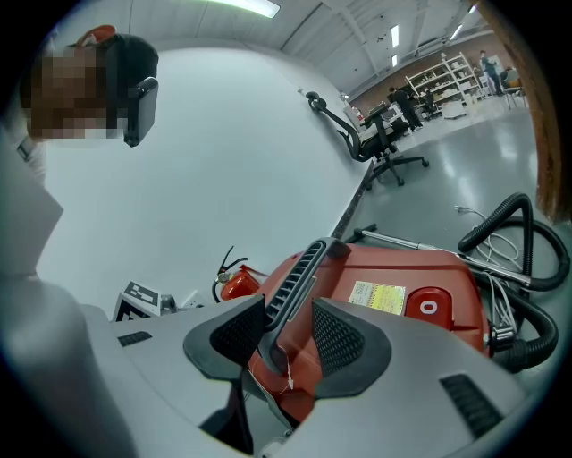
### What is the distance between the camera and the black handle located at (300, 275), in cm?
Roughly 11 centimetres.

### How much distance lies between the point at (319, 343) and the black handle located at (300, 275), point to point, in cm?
Roughly 6 centimetres.

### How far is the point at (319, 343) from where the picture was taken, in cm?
Roughly 9 centimetres.

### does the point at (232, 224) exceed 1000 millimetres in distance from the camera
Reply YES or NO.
NO.

